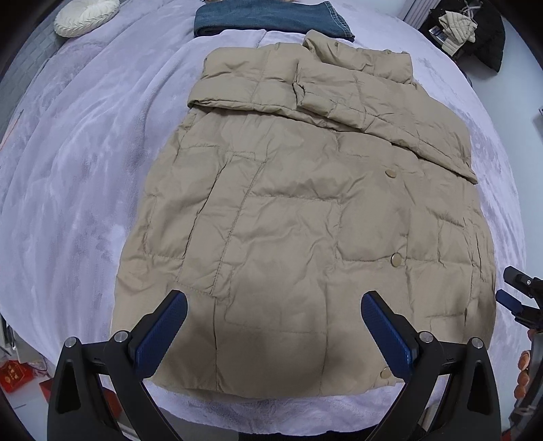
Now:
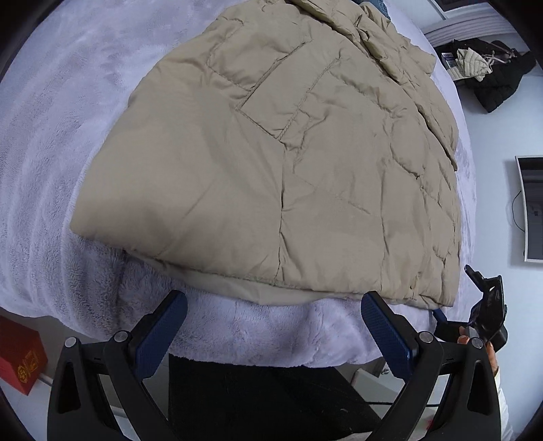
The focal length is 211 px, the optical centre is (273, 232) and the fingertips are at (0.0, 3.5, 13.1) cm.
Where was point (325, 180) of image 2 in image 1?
[255, 319]
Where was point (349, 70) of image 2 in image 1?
[273, 176]
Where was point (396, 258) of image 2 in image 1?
[345, 365]
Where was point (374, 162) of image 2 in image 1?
[313, 280]
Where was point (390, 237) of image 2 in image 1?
[333, 348]
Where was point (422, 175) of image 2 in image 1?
[402, 247]
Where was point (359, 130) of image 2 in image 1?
[291, 250]
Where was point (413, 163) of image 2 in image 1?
[374, 250]
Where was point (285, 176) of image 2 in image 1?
[216, 324]
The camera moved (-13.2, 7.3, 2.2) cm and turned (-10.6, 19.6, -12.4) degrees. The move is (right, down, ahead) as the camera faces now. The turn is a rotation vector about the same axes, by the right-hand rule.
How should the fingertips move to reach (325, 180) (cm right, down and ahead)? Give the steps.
Match in image 1: (255, 319)
Lens distortion: small
Corrected for the turn = (255, 319) rotated by (10.6, -19.6, 12.4) degrees = (165, 269)
Shift in x = 165 - 325 = -160 px
Pixels from centre = 165 - 273 = -108 px
Depth = (focal length · move right - pixels from centre · move ahead) / shift = (211 · (-13.2) - (-108) · 2.2) / (-160) = (-2785.2 - (-237.6)) / (-160) = -2547.6 / (-160) = 15.9 cm
Right of the camera ≈ 4.1 cm
Down from the camera ≈ -4.1 cm
From the fingertips = (right, down, depth) - fingertips = (4.1, -4.1, 15.9) - (0.0, 3.5, 13.1) = (4.1, -7.6, 2.8) cm
Would closing now pinch that exact spot? no
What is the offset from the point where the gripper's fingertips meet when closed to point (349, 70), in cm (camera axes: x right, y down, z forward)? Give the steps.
Match in image 1: (273, 176)
Lens distortion: too large to triangulate
Depth by eye ≈ 16.7 cm
Right of the camera ≈ 8.2 cm
Down from the camera ≈ -17.6 cm
From the fingertips = (right, down, depth) - fingertips = (8.2, -17.6, 16.7) - (0.0, 3.5, 13.1) = (8.2, -21.1, 3.6) cm
Would closing now pinch that exact spot? no
